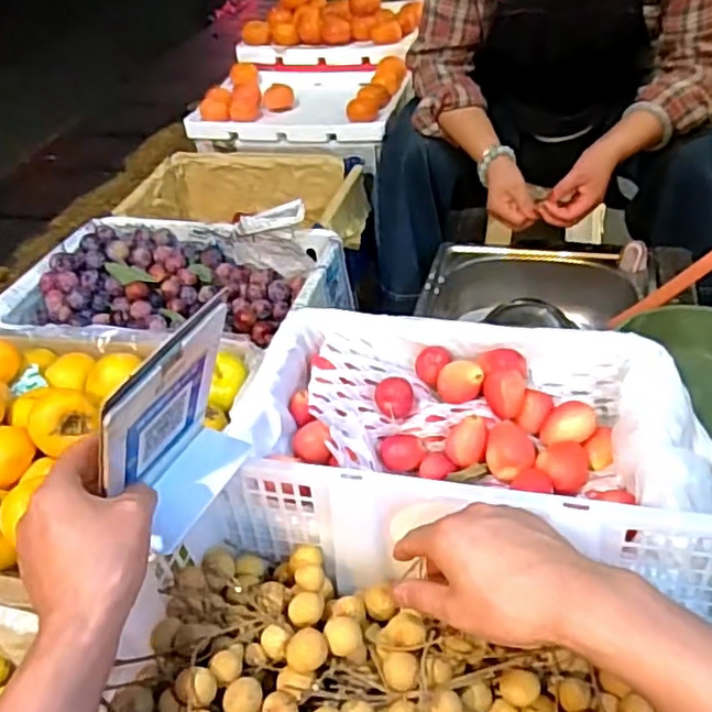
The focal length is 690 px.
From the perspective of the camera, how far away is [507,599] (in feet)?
1.256

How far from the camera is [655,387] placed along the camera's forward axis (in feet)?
2.042

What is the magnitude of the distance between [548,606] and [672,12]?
3.335 ft

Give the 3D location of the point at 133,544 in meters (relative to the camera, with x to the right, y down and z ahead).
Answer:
(-0.133, 0.113, 0.411)

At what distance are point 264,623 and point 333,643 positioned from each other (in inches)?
2.31

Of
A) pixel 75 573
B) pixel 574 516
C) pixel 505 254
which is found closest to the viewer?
pixel 75 573

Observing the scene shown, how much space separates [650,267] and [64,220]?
1.663 meters

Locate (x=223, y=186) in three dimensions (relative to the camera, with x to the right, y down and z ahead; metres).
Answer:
(-0.278, -0.357, 1.451)

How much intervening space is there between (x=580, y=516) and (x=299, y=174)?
3.533ft

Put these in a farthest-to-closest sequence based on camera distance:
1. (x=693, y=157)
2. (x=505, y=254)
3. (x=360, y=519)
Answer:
1. (x=505, y=254)
2. (x=693, y=157)
3. (x=360, y=519)

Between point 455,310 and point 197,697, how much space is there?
3.102 ft

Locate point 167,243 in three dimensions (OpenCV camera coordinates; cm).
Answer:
(-32.0, -19.1, 117.0)

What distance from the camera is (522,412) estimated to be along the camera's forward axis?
66.9cm

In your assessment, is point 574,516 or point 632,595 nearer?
point 632,595

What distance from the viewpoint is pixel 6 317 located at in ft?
3.351

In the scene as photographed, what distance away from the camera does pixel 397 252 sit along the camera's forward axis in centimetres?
129.8

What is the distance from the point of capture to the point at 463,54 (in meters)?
1.173

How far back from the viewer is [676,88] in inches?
40.42

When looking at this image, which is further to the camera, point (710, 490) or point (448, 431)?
point (448, 431)

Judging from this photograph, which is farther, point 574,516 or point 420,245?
point 420,245

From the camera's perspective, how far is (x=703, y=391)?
88.4cm

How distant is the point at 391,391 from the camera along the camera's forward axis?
694mm

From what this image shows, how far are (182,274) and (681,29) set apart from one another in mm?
859
